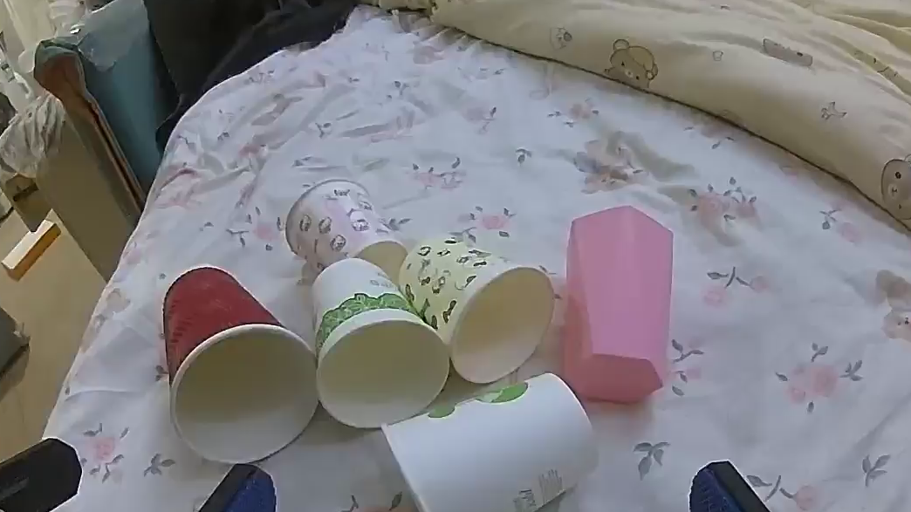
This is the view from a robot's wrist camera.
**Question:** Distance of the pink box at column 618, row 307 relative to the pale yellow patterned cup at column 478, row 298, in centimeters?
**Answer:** 7.1 centimeters.

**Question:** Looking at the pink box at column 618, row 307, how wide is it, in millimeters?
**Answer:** 58 millimeters.

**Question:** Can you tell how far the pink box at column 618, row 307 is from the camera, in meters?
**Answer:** 0.268 meters.

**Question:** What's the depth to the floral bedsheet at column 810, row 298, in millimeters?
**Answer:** 296 millimeters.

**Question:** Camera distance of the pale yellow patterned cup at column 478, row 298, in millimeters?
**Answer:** 266 millimeters.

